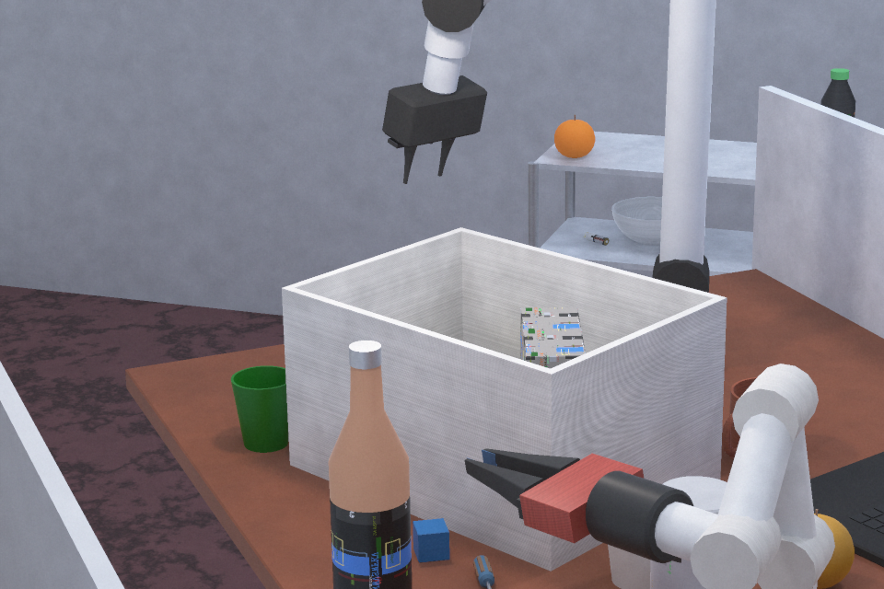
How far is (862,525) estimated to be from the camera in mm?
2025

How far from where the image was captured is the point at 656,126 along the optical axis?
4527mm

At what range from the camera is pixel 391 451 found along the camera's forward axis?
1761 millimetres

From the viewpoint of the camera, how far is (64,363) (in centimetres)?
473.5

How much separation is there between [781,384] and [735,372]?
34.15 inches

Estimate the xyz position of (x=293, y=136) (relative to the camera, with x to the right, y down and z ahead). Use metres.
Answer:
(-0.380, -0.404, 4.855)

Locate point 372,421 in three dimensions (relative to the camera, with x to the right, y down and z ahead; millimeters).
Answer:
(-64, 118, 1755)

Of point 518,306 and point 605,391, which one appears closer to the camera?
point 605,391

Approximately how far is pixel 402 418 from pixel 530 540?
203mm

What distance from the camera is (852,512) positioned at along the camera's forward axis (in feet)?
6.748

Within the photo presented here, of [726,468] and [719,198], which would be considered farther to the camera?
[719,198]

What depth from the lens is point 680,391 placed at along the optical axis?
206.9 centimetres

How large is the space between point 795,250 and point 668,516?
4.070ft

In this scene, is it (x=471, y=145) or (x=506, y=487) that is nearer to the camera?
(x=506, y=487)

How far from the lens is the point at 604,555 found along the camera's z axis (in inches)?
78.62

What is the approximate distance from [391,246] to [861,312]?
7.719 feet

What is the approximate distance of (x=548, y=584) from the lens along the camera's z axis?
1938mm
